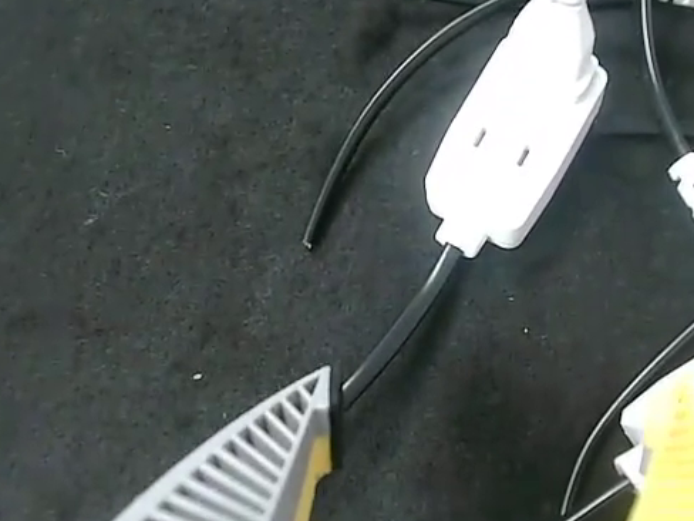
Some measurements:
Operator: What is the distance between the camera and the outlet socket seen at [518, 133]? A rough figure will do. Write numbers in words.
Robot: Sixteen centimetres
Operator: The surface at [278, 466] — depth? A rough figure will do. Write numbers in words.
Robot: Ten centimetres
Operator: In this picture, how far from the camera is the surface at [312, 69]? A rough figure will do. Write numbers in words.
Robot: Twenty-one centimetres
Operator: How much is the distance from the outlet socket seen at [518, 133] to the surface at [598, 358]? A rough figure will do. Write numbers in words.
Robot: Six centimetres
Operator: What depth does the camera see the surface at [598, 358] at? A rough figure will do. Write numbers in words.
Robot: Sixteen centimetres
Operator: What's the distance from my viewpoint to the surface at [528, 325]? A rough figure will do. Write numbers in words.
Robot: Seventeen centimetres
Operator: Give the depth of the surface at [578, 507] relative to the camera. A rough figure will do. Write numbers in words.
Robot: Fifteen centimetres
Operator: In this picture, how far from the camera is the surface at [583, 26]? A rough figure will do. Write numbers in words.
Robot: Fifteen centimetres
